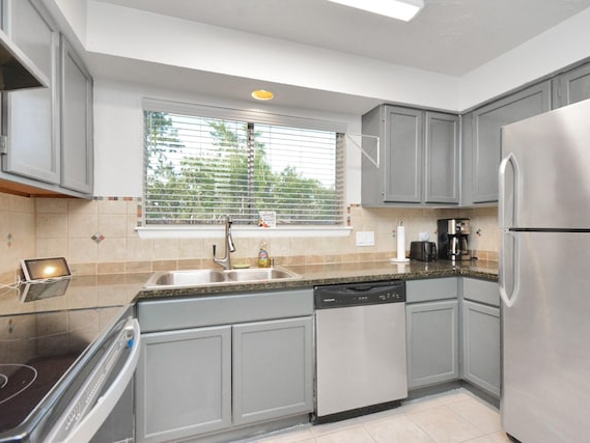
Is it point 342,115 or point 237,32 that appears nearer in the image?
point 237,32

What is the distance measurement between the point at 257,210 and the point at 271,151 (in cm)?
49

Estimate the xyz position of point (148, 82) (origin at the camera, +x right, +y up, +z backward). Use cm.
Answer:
(-98, 94, -212)

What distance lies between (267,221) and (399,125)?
131cm

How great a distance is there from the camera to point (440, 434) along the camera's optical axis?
1787mm

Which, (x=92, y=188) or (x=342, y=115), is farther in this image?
(x=342, y=115)

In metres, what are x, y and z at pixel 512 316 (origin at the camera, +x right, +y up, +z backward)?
(1.17, -0.51, -1.61)

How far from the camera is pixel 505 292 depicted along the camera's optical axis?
1.64 metres

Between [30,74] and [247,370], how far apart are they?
1574 mm

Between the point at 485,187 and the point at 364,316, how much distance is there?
4.60ft

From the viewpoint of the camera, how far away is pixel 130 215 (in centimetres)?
212

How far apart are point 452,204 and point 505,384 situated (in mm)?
1407

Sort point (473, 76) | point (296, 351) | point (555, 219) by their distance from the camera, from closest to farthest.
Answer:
point (555, 219) → point (296, 351) → point (473, 76)

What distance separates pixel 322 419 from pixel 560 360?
131 cm

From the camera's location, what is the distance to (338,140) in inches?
107

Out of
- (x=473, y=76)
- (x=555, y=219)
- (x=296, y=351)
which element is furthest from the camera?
(x=473, y=76)

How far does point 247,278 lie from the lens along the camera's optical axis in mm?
2218

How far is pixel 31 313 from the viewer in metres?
1.19

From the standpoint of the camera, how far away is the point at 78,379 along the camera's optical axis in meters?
0.76

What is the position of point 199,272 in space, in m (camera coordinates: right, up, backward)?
(-0.65, -0.35, -2.15)

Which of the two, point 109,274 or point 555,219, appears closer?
point 555,219

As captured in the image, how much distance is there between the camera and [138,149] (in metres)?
2.16

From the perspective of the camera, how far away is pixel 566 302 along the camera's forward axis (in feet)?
4.50
